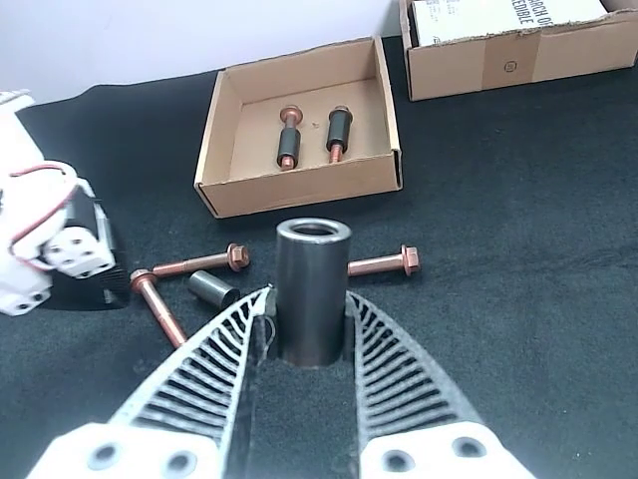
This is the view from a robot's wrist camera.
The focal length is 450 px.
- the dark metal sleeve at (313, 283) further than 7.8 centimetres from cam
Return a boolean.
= True
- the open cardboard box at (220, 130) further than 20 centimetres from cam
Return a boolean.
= True
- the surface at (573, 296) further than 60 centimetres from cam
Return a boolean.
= False
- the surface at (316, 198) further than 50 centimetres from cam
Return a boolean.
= False
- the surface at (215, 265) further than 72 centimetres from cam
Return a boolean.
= False
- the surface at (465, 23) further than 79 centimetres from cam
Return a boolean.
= False
